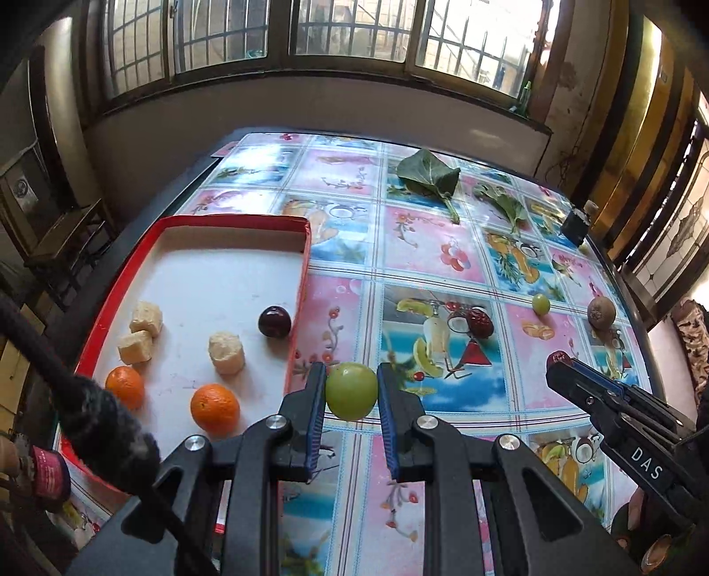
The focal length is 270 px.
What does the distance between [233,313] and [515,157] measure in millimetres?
1486

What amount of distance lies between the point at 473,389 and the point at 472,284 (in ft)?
0.421

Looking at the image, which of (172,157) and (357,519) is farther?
(172,157)

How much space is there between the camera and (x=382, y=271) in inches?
11.38

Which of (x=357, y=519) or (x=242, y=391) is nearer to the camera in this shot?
(x=357, y=519)

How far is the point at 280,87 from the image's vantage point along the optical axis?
91.4 centimetres

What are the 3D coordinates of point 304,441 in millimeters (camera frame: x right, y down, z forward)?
(-14, 43, 74)

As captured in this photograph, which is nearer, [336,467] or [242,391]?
[336,467]

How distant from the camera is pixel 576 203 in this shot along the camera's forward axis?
1.047 metres

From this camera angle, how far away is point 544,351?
245 mm

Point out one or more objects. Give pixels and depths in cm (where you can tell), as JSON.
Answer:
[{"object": "red tray", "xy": [294, 308]}, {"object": "dark jar", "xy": [576, 221], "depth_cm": 38.1}, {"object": "dark plum", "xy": [275, 322], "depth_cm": 21.3}, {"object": "round green fruit", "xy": [350, 390], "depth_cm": 10.8}, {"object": "glossy fruit-print cloth", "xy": [425, 247], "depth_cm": 32.1}]

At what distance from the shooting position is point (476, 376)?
0.731 ft

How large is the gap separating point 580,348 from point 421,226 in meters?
0.269

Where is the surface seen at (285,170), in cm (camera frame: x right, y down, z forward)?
(-11.0, -21.5, 41.1)

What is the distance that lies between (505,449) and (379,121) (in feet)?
4.281

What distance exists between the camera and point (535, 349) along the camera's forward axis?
0.246 m

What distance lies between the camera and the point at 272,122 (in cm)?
104.7

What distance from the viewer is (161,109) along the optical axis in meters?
0.895
